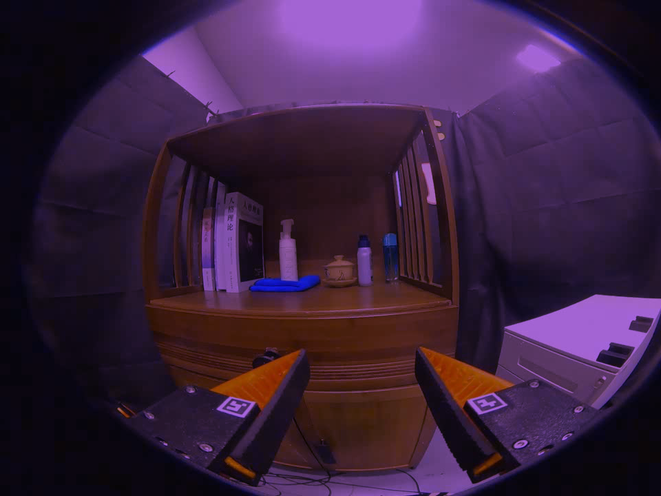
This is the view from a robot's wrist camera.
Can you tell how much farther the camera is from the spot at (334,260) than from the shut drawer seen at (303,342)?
37.8 cm
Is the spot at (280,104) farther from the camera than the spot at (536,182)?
yes
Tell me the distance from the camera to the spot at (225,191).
66.6 cm
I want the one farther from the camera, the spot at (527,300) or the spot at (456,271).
the spot at (527,300)
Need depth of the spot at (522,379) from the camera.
26.5 cm
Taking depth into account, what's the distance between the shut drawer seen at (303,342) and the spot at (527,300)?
103.2 cm
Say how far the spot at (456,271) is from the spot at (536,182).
97.1 cm
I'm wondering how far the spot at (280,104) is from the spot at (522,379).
200.2 cm
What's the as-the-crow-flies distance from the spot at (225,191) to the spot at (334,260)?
43.8 cm
